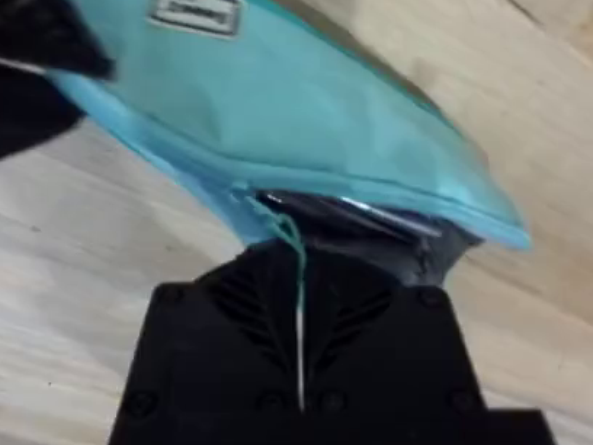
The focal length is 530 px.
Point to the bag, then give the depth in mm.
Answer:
[305, 109], 201 mm

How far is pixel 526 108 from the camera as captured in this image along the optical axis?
288 millimetres

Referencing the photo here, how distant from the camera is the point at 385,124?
21.6 centimetres

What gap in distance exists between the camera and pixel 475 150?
29.8 cm

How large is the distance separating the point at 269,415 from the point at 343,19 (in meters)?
0.195

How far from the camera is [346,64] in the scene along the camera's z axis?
0.738 ft

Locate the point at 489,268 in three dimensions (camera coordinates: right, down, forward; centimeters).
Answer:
(12.6, 3.0, 34.7)

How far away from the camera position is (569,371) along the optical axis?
0.416 metres

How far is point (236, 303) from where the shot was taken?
0.165 metres

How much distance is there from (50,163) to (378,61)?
0.176m

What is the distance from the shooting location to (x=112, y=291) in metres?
0.324

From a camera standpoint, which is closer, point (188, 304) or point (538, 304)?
point (188, 304)

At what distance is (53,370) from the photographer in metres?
0.354

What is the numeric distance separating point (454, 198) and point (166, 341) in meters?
0.130

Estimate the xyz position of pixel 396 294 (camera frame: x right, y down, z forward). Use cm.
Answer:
(3.1, 2.2, 16.4)

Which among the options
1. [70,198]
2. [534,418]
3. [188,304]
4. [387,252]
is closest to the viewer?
[534,418]

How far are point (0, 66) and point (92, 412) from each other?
11.75 inches

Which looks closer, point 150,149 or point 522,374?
point 150,149
